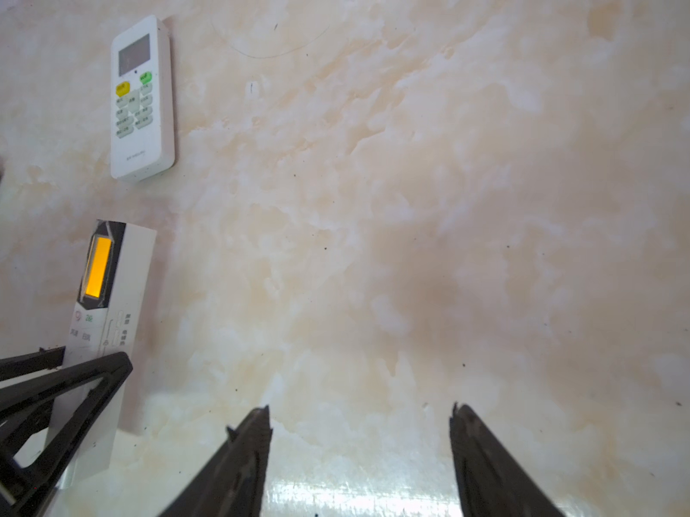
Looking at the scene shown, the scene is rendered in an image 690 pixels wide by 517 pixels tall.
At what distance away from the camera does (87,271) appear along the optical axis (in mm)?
190

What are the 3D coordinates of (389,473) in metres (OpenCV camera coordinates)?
(0.024, 0.108, 0.154)

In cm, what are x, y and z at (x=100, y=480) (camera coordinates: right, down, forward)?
(-18.1, 15.4, 22.1)

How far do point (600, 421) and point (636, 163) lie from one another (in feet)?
0.381

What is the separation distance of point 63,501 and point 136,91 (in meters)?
0.307

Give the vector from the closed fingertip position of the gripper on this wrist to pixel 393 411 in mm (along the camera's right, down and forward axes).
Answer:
(24, 28, 64)

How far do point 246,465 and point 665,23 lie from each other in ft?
0.835

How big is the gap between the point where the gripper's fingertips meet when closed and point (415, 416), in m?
0.075

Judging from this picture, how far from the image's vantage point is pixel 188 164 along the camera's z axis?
23.7cm

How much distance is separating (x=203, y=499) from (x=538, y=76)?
218mm

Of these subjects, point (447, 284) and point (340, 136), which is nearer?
point (447, 284)

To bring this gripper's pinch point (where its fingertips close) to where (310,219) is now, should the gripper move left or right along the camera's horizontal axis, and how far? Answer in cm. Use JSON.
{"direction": "left", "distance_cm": 2.5}

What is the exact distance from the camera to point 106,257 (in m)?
0.187

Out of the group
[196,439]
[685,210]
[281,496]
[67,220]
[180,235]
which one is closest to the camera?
[685,210]

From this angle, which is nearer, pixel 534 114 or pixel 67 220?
pixel 534 114

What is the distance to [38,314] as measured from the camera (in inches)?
10.83

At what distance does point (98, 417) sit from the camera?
0.183 m

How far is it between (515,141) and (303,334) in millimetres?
161

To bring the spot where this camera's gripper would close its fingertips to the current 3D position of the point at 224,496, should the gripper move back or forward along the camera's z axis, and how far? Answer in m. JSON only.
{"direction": "back", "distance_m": 0.029}

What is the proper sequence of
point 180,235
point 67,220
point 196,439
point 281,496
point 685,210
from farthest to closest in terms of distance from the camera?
1. point 67,220
2. point 180,235
3. point 196,439
4. point 281,496
5. point 685,210

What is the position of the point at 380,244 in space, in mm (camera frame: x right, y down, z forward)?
(22, -8, 174)

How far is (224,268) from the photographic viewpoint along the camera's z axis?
0.690 feet

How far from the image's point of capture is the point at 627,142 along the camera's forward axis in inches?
5.44

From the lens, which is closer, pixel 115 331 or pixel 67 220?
pixel 115 331

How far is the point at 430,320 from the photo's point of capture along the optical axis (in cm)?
15.8

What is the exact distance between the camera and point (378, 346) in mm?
166

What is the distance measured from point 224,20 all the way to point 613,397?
1.158ft
